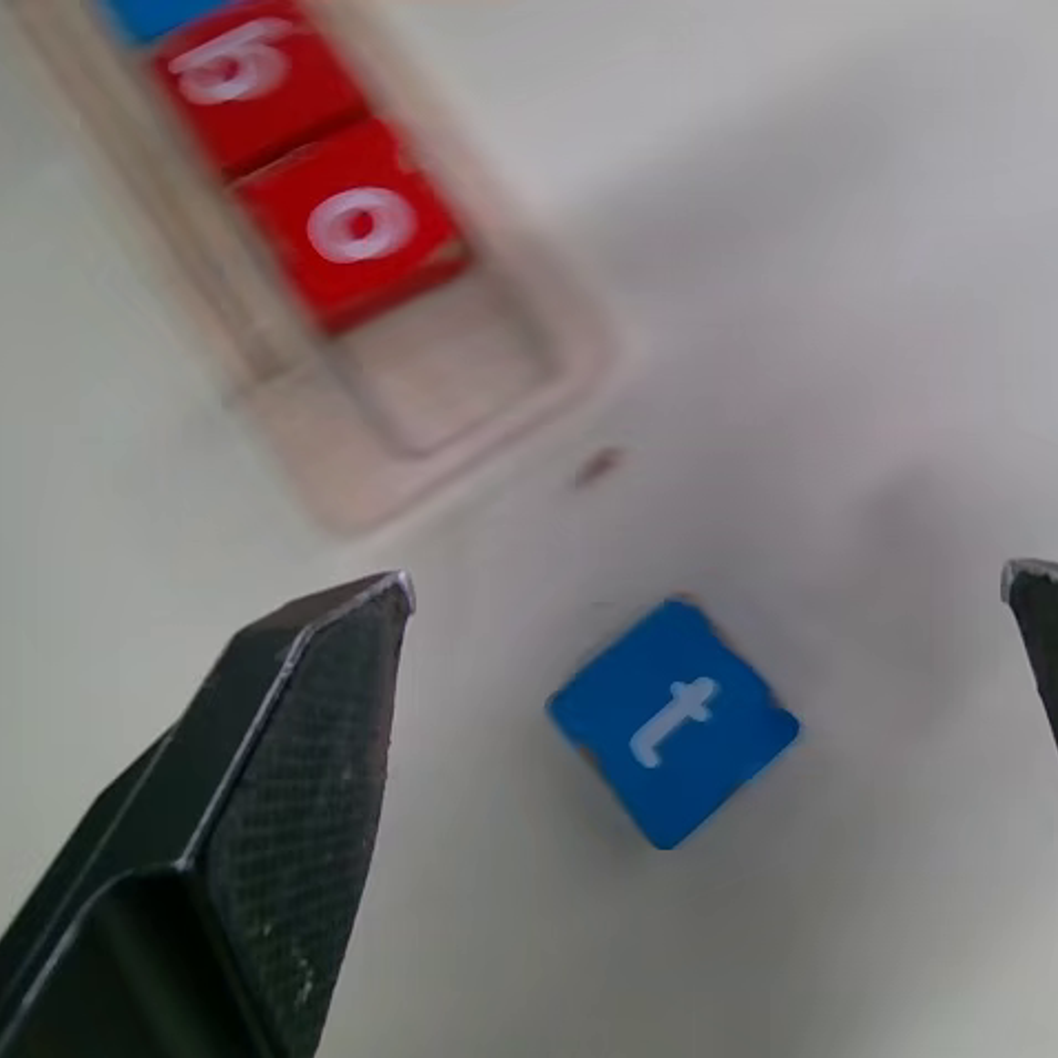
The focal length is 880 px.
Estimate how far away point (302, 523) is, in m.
0.155
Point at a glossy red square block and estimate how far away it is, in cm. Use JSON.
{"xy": [260, 87], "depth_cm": 16.1}
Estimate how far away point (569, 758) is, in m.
0.142
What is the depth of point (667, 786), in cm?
13.2
